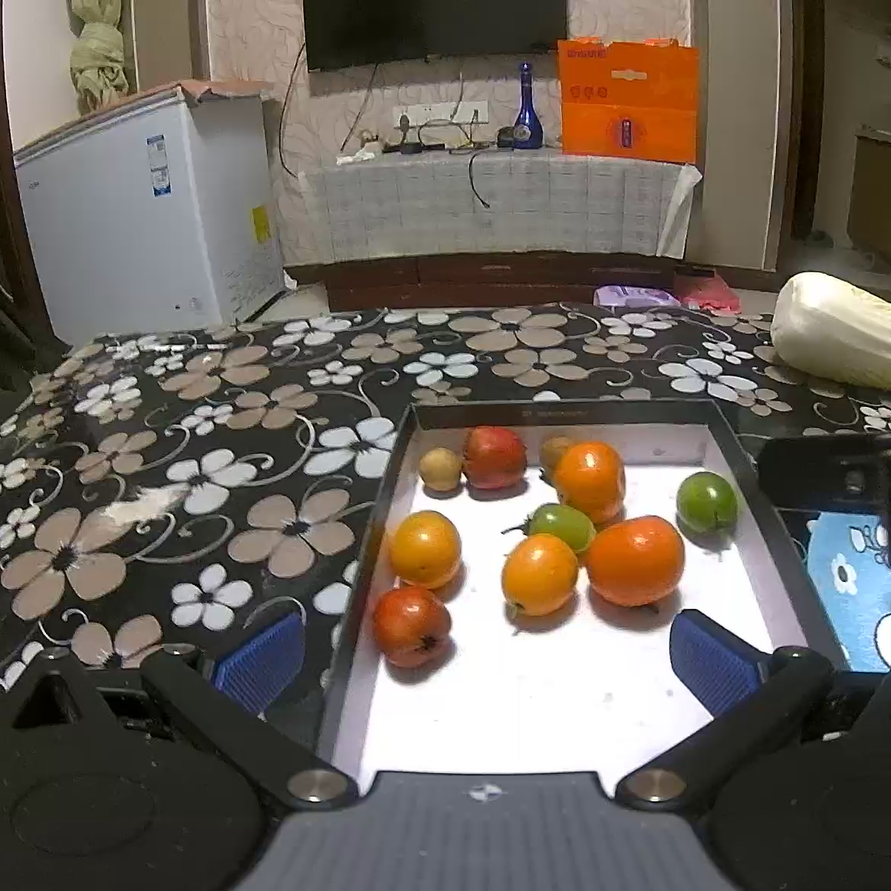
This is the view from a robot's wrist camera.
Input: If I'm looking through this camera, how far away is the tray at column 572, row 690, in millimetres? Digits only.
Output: 209
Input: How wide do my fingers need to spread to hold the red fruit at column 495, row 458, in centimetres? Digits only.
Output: 3.2
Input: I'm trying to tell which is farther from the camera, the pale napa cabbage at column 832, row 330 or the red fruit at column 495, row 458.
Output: pale napa cabbage
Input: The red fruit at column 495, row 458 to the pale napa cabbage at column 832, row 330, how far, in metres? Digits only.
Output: 0.294
